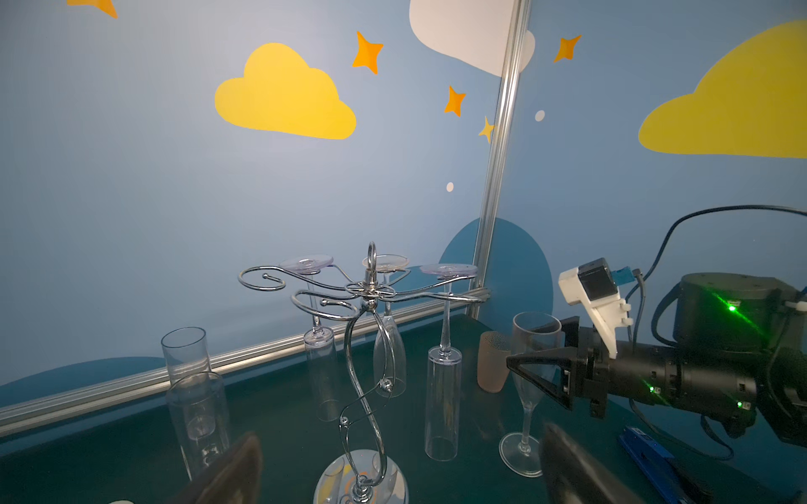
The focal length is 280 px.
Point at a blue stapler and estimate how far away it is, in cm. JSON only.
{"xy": [676, 485], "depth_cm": 44.1}
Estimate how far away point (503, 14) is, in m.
0.72
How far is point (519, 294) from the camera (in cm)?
87.3
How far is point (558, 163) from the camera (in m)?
0.73
